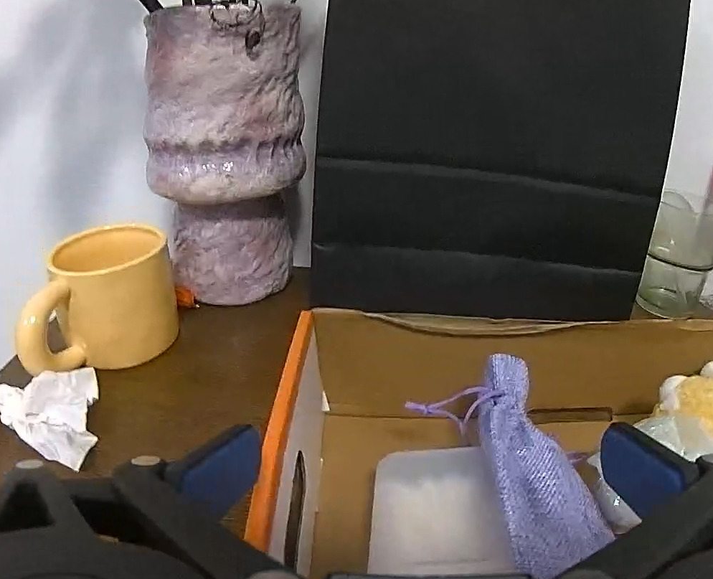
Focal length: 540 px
(1) Tell me the distance from the camera to point (333, 85). Answer in centimeters. Leave out the unit.
Solution: 34.9
(2) Tell me the distance from the camera to point (530, 544). Answer in centimeters. Leave out the unit.
Solution: 17.0
(3) Tell me the distance from the camera to point (393, 391). Answer in centimeters. Leave out the unit.
Solution: 31.1
(4) Tell me the distance from the camera to point (526, 13). Answer in centimeters. Leave out the unit.
Solution: 31.6
(5) Tell me the distance from the camera to point (150, 385). Answer in centimeters. Leave out the unit.
Solution: 34.4
